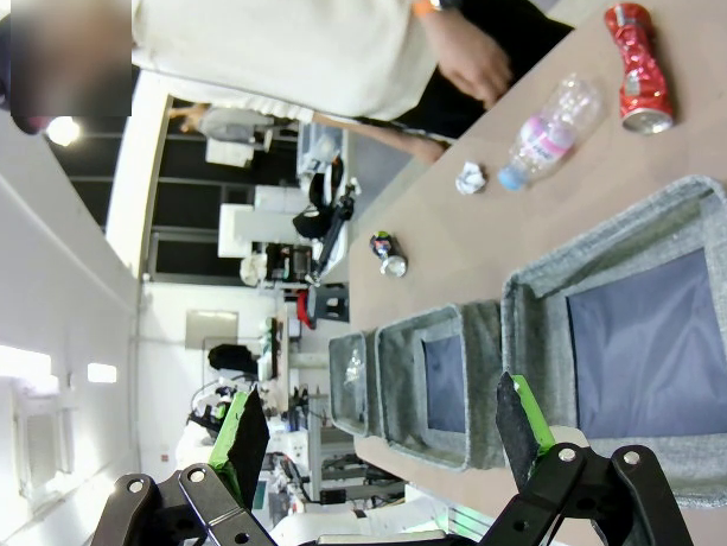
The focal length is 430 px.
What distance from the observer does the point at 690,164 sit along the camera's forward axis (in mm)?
298

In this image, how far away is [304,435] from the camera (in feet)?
7.415

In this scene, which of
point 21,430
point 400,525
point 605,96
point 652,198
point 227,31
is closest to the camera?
point 652,198

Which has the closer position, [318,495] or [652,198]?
[652,198]

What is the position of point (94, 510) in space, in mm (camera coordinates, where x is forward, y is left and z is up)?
(2806, 2317, -2027)

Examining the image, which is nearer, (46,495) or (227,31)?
(227,31)

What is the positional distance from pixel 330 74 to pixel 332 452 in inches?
85.01

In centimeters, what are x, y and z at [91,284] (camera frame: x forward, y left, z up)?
(334.3, 241.5, -9.2)

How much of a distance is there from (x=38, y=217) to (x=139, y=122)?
323.9 cm

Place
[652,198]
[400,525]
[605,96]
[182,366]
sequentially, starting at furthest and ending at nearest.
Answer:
1. [182,366]
2. [400,525]
3. [605,96]
4. [652,198]

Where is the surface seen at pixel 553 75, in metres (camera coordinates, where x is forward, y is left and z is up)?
(0.473, -0.239, 0.250)

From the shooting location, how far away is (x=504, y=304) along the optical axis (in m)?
0.455

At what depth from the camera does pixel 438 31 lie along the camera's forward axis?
52.6 centimetres

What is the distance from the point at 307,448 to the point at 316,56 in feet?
6.729

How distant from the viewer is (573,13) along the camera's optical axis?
111.5 cm

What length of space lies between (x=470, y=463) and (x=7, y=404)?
8.378 feet

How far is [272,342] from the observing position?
8.280 feet

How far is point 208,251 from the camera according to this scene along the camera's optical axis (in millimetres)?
5375

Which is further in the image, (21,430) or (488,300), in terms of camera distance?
(21,430)

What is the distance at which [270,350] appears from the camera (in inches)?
98.83

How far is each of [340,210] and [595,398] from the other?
1480mm

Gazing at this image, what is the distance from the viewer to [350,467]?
2.430 meters

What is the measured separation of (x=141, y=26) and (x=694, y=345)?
0.807 m
